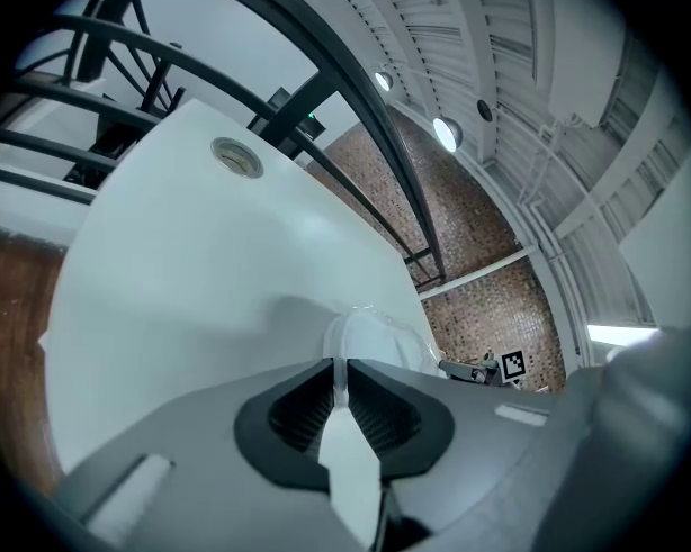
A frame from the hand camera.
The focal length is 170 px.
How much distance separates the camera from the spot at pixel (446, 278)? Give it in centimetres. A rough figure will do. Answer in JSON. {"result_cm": 268}
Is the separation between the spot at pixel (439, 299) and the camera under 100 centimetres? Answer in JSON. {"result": false}
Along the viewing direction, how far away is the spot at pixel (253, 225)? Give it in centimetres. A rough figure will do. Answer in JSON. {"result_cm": 14}
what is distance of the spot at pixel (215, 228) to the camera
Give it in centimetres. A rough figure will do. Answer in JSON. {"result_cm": 11}
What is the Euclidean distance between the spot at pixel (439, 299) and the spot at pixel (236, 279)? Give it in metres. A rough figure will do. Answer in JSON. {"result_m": 3.09}
